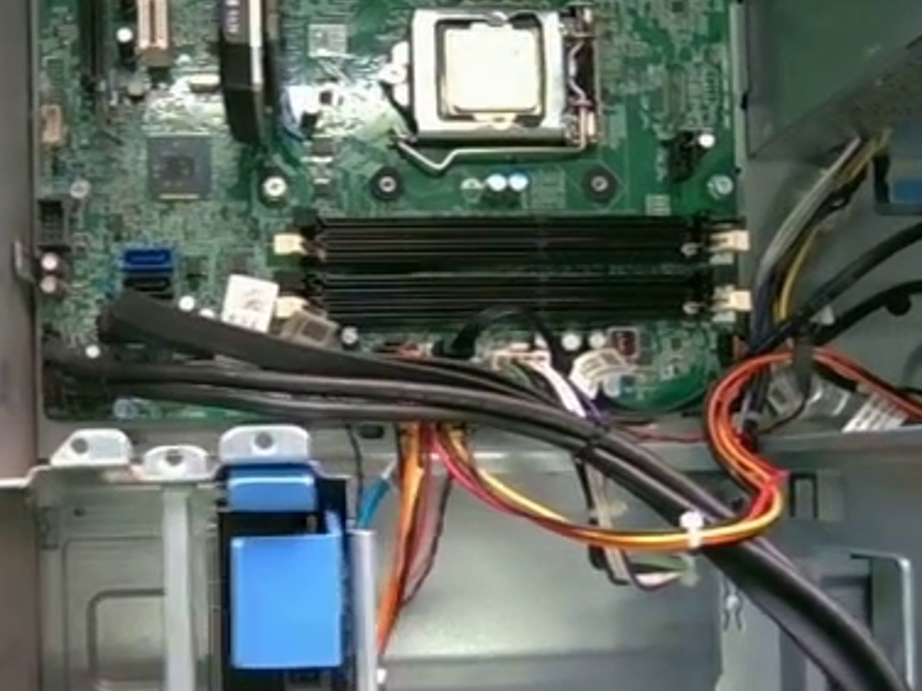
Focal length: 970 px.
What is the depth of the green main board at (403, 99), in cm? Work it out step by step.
Actual span ≈ 24.3 cm
Opposite edges: (37, 110), (730, 90)
Span in pixels = √((730 − 37)² + (110 − 90)²) = 693 px
Depth = focal length × actual span / span in pixels = 970 × 24.3 / 693 = 34.0 cm
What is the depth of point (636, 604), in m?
0.356
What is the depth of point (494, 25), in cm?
33.6
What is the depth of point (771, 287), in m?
0.333
